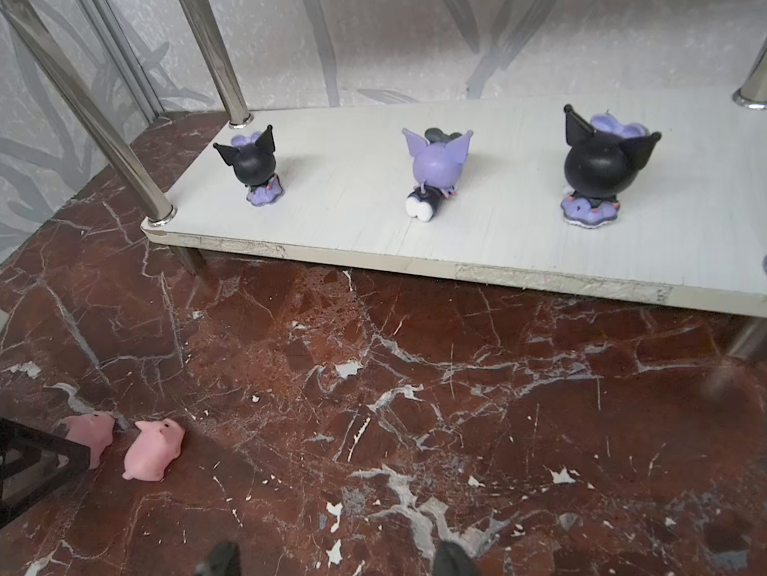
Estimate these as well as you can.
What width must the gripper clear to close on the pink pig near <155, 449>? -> ~3 cm
